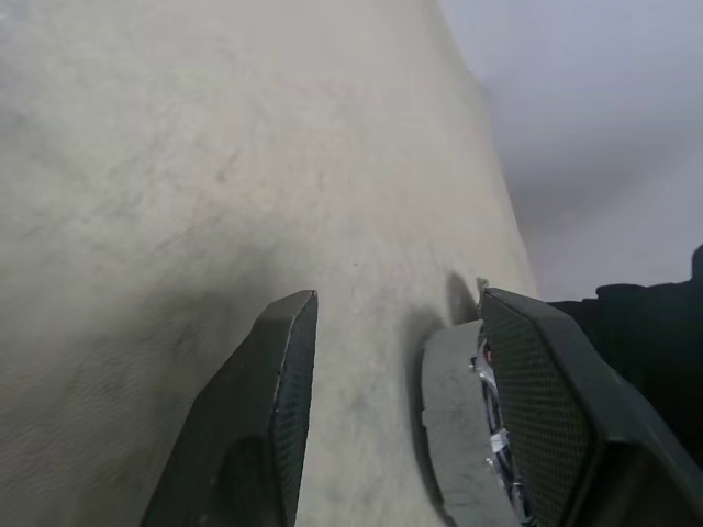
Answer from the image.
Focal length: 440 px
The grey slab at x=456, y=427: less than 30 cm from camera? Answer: yes
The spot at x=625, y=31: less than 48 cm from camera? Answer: no
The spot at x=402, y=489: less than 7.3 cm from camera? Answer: no
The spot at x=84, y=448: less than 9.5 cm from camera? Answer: yes
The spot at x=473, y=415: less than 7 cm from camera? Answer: no
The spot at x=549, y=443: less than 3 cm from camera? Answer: no
